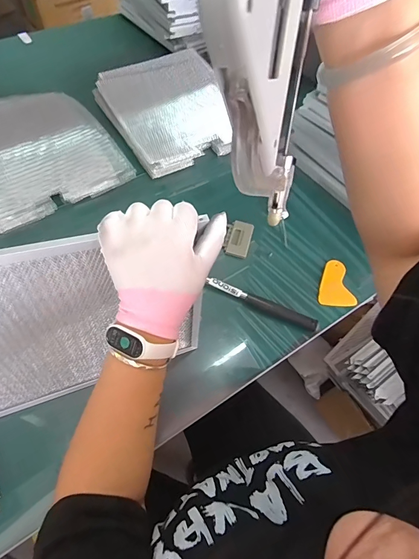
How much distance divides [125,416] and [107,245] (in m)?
0.17

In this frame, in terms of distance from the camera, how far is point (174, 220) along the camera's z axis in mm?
309

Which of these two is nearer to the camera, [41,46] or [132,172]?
[132,172]

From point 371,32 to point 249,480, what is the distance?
0.38 meters

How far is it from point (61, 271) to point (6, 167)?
429 mm

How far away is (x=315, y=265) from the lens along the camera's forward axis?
0.91 metres

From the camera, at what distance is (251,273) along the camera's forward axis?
112.0cm

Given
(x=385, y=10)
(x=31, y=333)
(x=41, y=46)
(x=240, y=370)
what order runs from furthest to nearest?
(x=41, y=46)
(x=240, y=370)
(x=31, y=333)
(x=385, y=10)

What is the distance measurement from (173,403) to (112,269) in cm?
79.1

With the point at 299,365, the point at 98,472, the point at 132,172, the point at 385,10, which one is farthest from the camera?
the point at 299,365

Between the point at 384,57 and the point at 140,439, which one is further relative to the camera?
the point at 140,439

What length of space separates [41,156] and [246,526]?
69.9cm

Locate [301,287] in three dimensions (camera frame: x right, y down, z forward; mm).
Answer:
(265, 28, 1003)

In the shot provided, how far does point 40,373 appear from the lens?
43.7 cm

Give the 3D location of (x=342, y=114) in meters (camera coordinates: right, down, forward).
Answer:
(0.100, -0.124, 0.274)

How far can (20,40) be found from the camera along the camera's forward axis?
996 millimetres

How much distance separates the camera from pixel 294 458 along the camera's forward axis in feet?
1.01

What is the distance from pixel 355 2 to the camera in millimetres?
218

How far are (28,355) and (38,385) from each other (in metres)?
0.08

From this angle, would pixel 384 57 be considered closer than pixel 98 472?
Yes

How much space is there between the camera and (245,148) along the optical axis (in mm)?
182

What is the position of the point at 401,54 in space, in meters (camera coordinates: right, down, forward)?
(0.120, -0.141, 0.233)

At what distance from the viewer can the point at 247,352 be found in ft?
3.02
